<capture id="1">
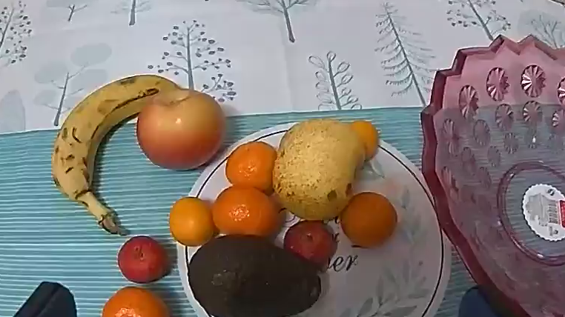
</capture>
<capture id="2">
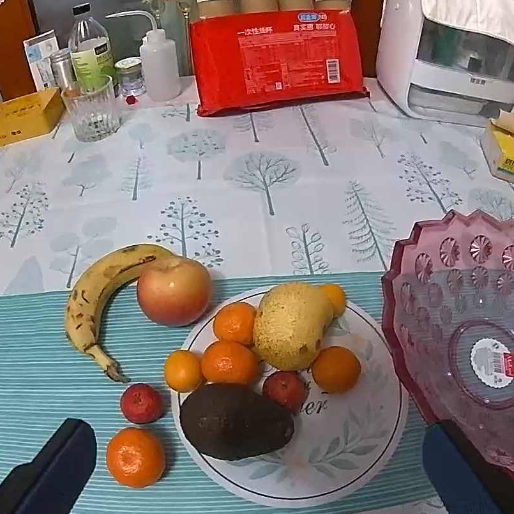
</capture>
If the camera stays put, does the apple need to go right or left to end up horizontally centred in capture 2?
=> right
